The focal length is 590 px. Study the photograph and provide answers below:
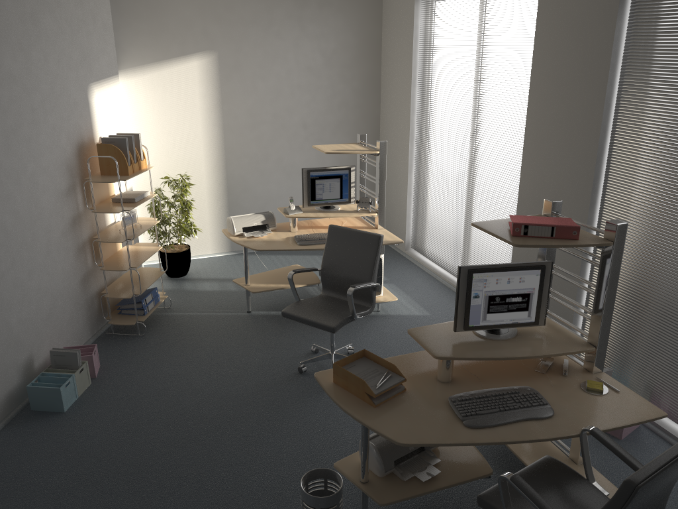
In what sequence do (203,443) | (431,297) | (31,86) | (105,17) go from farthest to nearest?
(431,297) → (105,17) → (31,86) → (203,443)

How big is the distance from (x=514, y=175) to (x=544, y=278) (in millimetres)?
2150

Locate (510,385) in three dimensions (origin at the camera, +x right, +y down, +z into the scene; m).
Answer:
(0.89, 0.68, 3.04)

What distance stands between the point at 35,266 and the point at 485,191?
3.82 metres

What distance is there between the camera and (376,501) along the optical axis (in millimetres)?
2891

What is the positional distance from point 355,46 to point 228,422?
4.71 m

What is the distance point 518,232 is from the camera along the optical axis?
297 centimetres

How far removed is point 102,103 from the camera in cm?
509

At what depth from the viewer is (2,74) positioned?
12.6 ft

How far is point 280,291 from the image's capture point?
604 centimetres

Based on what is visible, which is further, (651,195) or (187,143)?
(187,143)

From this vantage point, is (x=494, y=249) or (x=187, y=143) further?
(x=187, y=143)

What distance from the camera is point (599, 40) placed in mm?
3914

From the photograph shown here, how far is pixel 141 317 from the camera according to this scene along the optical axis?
517cm

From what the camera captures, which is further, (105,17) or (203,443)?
(105,17)

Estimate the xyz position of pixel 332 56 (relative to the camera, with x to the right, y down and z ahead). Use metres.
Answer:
(-0.07, -2.30, 6.82)

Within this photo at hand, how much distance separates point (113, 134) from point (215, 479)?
10.9ft

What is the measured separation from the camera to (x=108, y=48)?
518 cm

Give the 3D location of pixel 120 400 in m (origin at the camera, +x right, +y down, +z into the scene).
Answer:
(-1.56, 1.04, 4.20)

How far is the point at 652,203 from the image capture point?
376 centimetres

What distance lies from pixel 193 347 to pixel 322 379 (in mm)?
2157

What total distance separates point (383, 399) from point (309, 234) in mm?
2664

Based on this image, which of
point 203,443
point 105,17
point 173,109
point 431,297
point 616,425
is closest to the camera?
point 616,425
